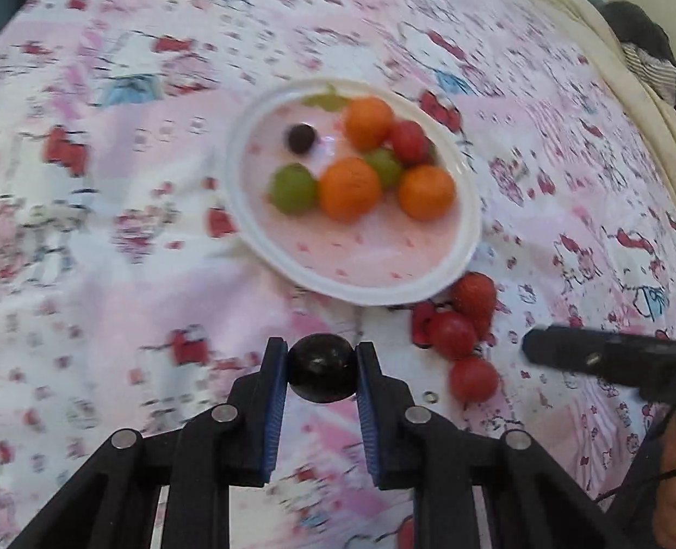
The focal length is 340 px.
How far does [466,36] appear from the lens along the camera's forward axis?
37.6 centimetres

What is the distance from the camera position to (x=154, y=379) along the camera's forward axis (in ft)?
0.50

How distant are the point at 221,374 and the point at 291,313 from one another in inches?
2.10

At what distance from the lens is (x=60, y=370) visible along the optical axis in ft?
0.43

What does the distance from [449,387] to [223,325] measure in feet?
0.47

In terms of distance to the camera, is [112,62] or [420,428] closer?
[420,428]

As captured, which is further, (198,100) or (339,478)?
(198,100)

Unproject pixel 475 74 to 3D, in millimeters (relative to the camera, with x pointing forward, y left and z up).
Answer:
(331, -171, 241)

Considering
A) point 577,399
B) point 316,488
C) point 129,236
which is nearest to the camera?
point 316,488

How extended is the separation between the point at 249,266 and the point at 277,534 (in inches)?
5.96

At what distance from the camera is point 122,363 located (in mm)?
150

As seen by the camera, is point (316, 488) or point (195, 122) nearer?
point (316, 488)

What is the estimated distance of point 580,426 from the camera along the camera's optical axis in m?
0.19

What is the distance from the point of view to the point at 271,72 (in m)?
0.25

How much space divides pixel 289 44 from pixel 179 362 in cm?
30.1

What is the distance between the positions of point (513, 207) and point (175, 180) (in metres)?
0.29

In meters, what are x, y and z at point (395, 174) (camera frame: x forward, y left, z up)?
(0.234, -0.042, 0.073)

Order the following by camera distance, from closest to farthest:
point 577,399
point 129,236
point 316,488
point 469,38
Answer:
point 316,488 → point 129,236 → point 577,399 → point 469,38

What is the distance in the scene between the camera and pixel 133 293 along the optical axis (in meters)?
0.16

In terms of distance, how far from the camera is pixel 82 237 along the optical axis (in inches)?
6.77

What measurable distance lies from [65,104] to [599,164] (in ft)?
1.98

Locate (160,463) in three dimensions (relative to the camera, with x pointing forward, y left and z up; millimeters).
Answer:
(63, 42, -46)

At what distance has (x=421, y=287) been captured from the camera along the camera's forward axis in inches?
8.27
